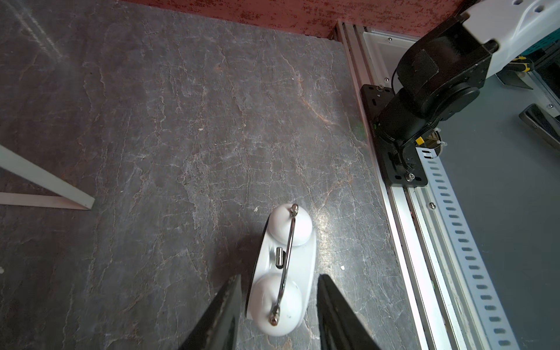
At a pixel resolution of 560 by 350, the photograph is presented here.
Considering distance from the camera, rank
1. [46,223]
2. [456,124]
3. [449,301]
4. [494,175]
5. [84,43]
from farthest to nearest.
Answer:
[456,124]
[494,175]
[84,43]
[449,301]
[46,223]

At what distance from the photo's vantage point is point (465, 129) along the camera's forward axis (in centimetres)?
39.1

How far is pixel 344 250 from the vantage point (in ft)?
0.819

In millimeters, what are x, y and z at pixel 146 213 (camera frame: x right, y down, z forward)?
(-152, 44, 228)

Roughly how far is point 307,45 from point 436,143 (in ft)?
1.034

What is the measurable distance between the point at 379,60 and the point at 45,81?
596 mm

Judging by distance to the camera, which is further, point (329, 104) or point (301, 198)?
point (329, 104)

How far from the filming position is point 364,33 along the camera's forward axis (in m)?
0.483

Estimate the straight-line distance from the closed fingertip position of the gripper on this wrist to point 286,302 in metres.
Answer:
0.042

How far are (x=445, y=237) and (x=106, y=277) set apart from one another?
421 millimetres

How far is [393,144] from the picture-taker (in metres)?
0.325

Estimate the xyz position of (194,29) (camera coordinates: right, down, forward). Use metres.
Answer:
(-0.164, -0.266, 0.385)

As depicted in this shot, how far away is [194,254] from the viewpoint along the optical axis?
21.9 centimetres

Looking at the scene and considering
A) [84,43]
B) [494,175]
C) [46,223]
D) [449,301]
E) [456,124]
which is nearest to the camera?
[46,223]

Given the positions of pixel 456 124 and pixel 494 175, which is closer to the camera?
pixel 494 175

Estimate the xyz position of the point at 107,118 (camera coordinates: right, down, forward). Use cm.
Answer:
(-23.5, -7.1, 27.1)

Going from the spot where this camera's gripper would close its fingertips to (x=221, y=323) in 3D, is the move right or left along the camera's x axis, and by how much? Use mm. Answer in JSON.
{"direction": "left", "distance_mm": 20}

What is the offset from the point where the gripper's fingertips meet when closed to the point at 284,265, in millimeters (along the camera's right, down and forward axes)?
(4, 9, 39)

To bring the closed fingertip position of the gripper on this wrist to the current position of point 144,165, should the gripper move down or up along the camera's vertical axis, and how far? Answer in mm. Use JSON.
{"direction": "up", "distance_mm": 61}

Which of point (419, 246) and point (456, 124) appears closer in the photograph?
point (419, 246)

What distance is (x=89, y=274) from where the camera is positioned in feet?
0.643

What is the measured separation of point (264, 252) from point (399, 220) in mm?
227

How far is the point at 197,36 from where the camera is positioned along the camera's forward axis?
0.377 meters

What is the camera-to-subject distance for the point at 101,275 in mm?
197

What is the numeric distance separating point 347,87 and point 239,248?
339mm

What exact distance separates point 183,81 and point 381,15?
0.492m

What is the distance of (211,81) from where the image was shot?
1.097 feet
